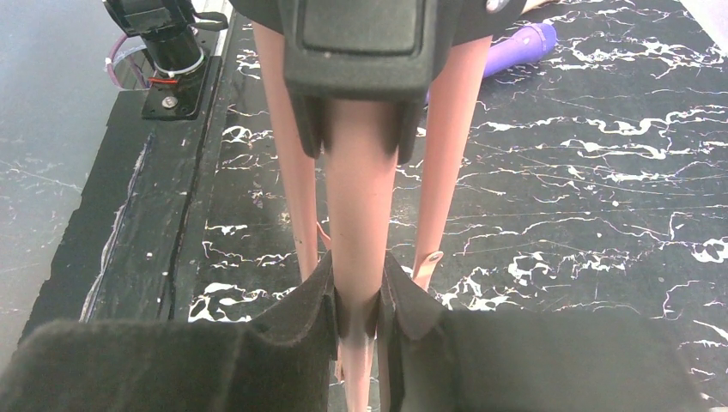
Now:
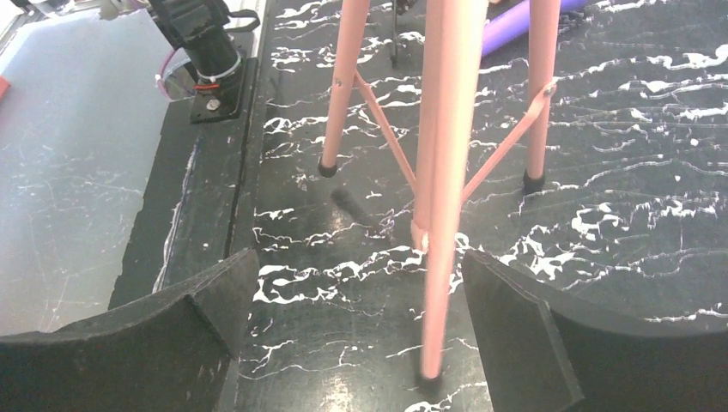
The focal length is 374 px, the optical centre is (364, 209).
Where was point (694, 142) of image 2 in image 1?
[615, 204]
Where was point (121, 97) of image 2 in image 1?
[62, 76]
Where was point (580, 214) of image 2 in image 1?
[517, 260]
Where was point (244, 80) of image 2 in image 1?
[205, 79]
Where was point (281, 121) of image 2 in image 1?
[241, 130]
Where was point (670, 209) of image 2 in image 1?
[590, 263]
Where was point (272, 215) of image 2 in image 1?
[224, 230]
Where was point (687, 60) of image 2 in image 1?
[617, 127]
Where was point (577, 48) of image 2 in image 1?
[529, 100]
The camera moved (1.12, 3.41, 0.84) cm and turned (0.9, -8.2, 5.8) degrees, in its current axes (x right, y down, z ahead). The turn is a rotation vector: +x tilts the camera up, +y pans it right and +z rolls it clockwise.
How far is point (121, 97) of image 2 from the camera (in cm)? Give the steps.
Match in image 1: (62, 76)
Lens distortion: small
Corrected for the turn = (62, 76) rotated by (-0.9, 8.2, -5.8) degrees = (133, 121)
Parallax in y = 121 - 97 = 24 px
Pixels from centre = 121 - 209 = -88 px
Depth = (focal length * move down - pixels from centre * move ahead) / parallax = (374 * 3.41 - (-88) * 0.84) / 24 = (1275.34 - (-73.92)) / 24 = 1349.26 / 24 = 56.2 cm
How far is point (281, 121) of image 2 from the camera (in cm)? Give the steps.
Match in image 1: (241, 130)
Lens distortion: small
Corrected for the turn = (241, 130) rotated by (-0.9, 8.2, -5.8) degrees = (292, 149)
Parallax in y = 149 - 121 = 28 px
Pixels from centre = 149 - 209 = -60 px
Depth = (focal length * move down - pixels from centre * move ahead) / parallax = (374 * 3.41 - (-60) * 0.84) / 28 = (1275.34 - (-50.4)) / 28 = 1325.74 / 28 = 47.3 cm
